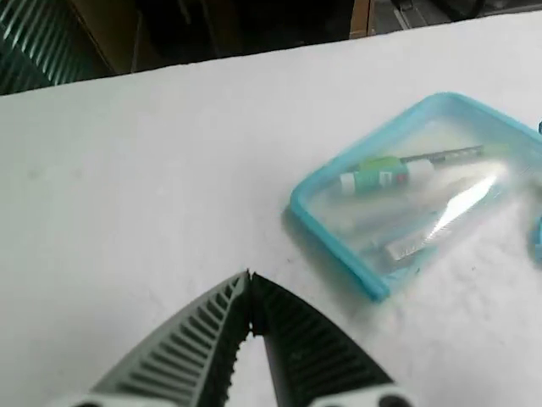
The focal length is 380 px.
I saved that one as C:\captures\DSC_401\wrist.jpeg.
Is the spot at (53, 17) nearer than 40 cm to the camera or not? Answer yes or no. no
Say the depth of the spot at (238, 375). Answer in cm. approx. 28.0 cm
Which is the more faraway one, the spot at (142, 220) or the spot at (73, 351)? the spot at (142, 220)
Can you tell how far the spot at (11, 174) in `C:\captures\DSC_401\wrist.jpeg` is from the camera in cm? approx. 41.9 cm
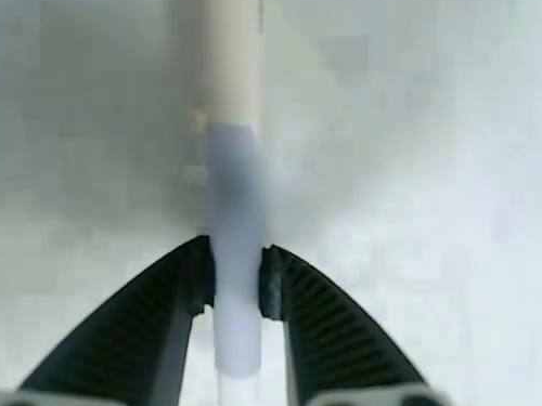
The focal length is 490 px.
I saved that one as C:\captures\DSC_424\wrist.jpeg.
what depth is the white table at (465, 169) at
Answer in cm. approx. 15.7 cm
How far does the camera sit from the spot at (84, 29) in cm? approx. 13.4 cm
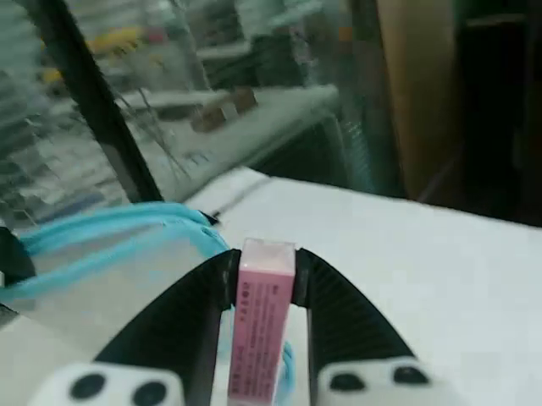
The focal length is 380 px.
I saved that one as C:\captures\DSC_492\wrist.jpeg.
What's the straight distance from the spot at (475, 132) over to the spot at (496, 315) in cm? approx. 134.4 cm
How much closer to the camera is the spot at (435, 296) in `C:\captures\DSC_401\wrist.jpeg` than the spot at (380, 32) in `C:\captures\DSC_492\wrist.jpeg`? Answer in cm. 70.0 cm
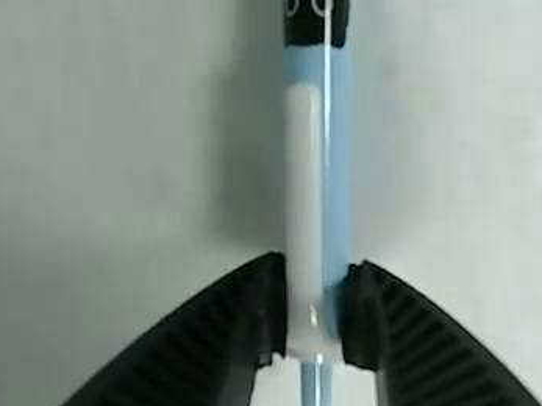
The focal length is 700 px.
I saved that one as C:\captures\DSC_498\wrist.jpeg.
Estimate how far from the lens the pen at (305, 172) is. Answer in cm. approx. 12.2 cm
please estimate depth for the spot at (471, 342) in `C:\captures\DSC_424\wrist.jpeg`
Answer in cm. approx. 18.2 cm
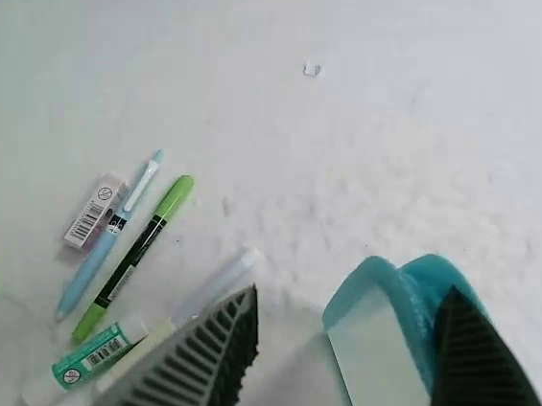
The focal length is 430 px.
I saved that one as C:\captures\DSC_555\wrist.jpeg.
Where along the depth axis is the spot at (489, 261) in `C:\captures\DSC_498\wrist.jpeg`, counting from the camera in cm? approx. 14.2 cm
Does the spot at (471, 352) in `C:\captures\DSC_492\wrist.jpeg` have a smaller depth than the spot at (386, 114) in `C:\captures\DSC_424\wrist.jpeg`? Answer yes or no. no
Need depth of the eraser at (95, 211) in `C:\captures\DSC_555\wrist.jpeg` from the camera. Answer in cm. approx. 31.3 cm
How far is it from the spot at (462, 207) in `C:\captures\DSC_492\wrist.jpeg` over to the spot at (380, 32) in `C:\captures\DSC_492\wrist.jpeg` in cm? approx. 84.8 cm
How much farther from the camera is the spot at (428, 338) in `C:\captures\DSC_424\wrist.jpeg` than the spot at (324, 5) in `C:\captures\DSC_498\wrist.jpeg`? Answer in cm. 6.5 cm
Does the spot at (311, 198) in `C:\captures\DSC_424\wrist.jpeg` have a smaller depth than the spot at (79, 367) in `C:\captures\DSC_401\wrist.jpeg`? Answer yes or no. yes
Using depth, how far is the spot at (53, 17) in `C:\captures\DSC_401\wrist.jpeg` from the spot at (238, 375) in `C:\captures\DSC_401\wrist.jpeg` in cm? approx. 95.3 cm
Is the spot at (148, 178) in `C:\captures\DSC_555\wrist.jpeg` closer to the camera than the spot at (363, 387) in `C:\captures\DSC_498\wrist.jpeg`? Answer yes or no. no
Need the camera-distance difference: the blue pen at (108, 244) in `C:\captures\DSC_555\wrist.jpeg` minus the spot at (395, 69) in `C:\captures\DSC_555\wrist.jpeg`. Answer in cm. approx. -5.9 cm
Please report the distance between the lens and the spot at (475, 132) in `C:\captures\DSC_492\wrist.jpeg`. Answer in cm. approx. 151.0 cm
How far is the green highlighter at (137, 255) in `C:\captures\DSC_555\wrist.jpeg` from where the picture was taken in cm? approx. 29.7 cm
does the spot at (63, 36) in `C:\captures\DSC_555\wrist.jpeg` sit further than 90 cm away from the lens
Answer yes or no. no
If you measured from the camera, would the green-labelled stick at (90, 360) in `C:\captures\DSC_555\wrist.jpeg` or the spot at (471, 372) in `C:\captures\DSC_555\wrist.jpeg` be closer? the spot at (471, 372) in `C:\captures\DSC_555\wrist.jpeg`
